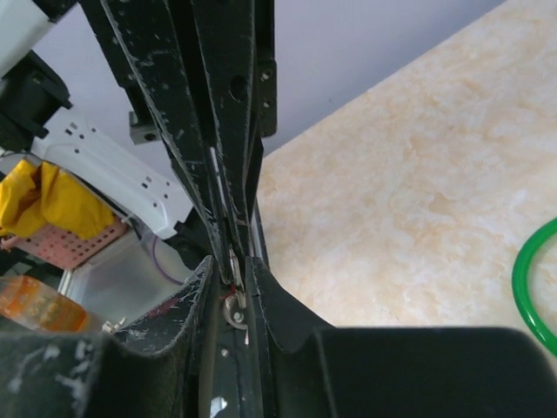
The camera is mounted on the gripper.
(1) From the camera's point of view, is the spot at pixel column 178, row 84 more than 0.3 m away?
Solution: No
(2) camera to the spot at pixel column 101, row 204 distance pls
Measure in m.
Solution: 0.807 m
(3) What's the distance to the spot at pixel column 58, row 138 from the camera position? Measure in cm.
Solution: 40.5 cm
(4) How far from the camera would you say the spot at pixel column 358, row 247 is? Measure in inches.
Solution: 19.7 in
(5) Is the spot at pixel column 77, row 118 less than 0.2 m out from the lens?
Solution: No
